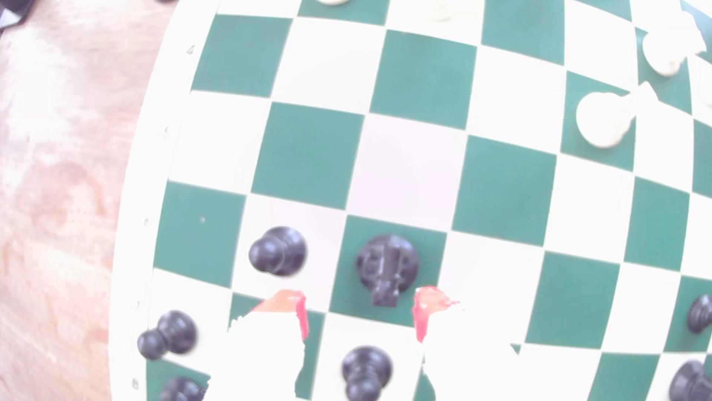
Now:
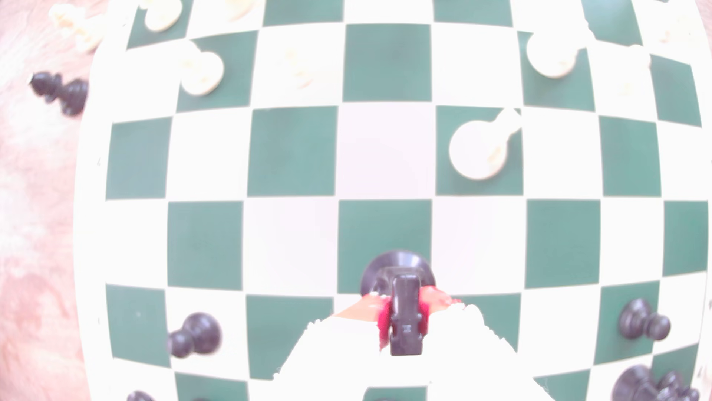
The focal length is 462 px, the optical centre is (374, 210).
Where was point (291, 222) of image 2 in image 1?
[413, 147]
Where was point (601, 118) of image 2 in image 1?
[695, 122]
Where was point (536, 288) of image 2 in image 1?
[631, 263]
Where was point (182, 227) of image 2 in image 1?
[284, 131]
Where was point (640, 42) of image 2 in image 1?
out of view
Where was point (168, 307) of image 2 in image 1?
[245, 217]
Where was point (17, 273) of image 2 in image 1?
[48, 161]
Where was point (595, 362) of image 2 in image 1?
[664, 349]
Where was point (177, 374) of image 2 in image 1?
[235, 296]
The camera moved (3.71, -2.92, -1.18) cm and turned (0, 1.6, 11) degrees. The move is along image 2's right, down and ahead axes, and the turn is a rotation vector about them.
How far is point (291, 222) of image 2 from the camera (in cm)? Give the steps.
In image 1: (413, 147)
Lens distortion: small
With the camera's turn undone = (413, 147) rotated by (0, -1.6, -11) degrees = (387, 142)
Parallax in x = 387 − 291 = 96 px
Pixels from centre = 387 − 374 = 13 px
Depth = (focal length × move right − pixels from centre × move ahead) / parallax = (462 × 3.71 − 13 × (-1.18)) / 96 = (1714.02 − (-15.34)) / 96 = 1729.36 / 96 = 18.0 cm
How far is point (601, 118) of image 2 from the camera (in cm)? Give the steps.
In image 1: (695, 122)
Lens distortion: too large to triangulate
Depth by eye ≈ 17.6 cm
